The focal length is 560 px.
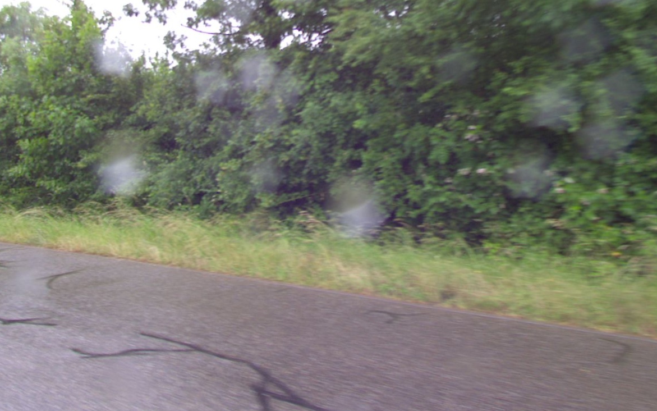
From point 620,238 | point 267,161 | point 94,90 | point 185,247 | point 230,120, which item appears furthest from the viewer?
point 94,90

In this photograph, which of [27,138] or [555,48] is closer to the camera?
[555,48]

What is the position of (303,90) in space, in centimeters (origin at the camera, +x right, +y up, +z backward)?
(-47, 207, -1026)

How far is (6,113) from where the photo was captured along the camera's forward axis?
50.4 feet

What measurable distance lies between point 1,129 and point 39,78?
6.31 feet

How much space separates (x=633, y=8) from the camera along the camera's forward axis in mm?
7122

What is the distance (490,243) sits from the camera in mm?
8979

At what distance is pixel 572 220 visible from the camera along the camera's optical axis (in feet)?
27.3

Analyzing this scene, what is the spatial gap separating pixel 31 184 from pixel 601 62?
15657 millimetres

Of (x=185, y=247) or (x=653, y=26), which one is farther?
(x=185, y=247)

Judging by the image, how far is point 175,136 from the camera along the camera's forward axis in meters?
14.1

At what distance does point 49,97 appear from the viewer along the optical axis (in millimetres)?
16623

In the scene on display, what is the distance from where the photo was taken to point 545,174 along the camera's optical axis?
27.6 ft

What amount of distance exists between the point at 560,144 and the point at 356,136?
3224mm

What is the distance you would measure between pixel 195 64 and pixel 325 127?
5966 millimetres

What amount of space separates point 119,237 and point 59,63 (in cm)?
698

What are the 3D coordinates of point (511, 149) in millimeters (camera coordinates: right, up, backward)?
(2663, 816, -8604)

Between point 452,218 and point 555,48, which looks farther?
point 452,218

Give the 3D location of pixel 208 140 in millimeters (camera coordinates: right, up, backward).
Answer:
(-2525, 1320, -11549)

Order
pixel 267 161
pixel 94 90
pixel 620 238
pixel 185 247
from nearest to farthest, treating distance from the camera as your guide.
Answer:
pixel 620 238, pixel 185 247, pixel 267 161, pixel 94 90

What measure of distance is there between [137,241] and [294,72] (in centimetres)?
520

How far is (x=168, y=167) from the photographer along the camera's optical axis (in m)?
12.4

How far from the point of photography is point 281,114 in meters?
10.5
